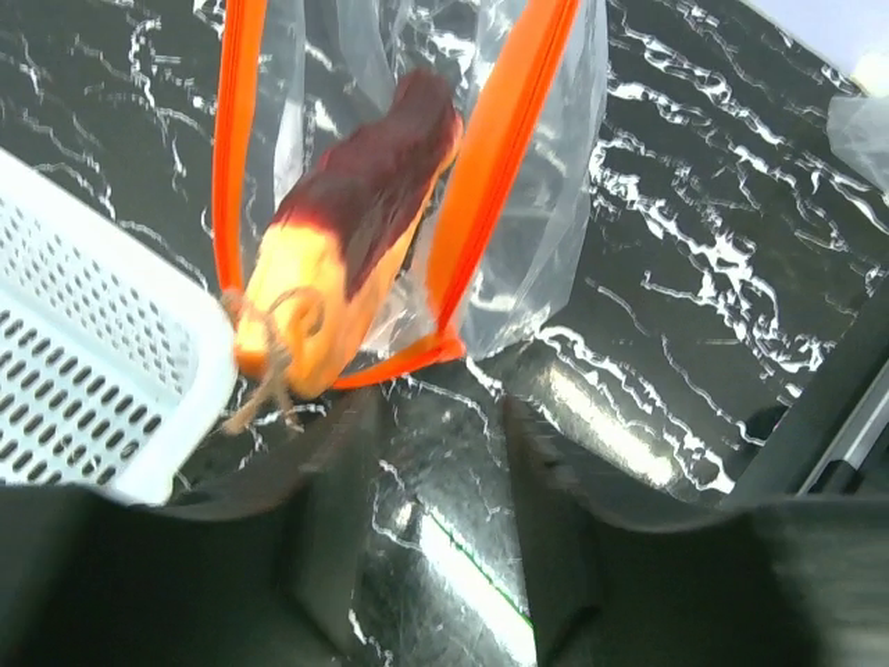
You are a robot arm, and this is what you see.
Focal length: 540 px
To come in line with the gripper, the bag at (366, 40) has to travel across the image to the right.
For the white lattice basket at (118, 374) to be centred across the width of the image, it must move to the right.
